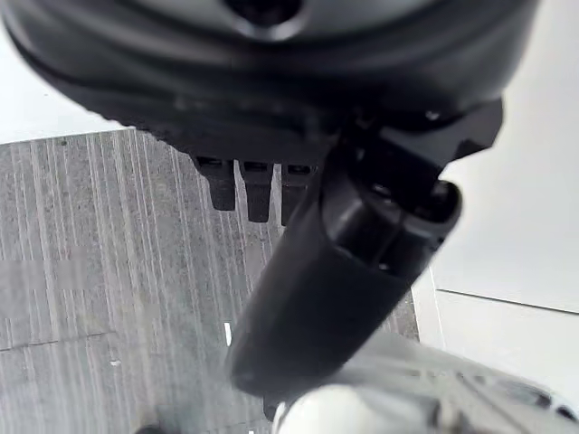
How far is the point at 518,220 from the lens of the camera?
0.355m

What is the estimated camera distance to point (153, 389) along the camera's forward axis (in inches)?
26.62

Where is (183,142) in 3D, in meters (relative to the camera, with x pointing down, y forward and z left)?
(-0.022, 0.072, 0.031)

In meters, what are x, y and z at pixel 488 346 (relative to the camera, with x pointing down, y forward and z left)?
(0.196, 0.451, -0.308)

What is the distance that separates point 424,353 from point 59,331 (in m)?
0.882

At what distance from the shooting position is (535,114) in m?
0.310

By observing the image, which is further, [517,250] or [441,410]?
[517,250]

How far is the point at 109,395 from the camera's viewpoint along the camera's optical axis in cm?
66.7

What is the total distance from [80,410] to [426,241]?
0.932 metres

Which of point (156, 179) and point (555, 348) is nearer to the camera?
point (555, 348)

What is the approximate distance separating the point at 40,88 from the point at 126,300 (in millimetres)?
478

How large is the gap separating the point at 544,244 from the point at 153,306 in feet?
2.546

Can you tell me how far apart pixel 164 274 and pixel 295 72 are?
75.4 cm

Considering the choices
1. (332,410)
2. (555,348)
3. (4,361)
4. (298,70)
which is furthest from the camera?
(4,361)

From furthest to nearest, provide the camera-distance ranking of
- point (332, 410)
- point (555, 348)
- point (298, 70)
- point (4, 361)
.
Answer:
point (4, 361) > point (555, 348) > point (332, 410) > point (298, 70)

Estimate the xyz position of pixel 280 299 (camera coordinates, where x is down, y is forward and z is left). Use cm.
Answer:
(1.7, 6.4, 0.5)

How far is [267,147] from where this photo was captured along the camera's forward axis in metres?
0.069

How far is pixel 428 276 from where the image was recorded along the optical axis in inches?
24.05

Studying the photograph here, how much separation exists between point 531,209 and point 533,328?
0.524 ft

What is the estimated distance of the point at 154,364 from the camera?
2.234 feet

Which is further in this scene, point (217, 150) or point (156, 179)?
point (156, 179)

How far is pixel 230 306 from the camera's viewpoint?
703 mm

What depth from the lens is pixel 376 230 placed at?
0.051 metres
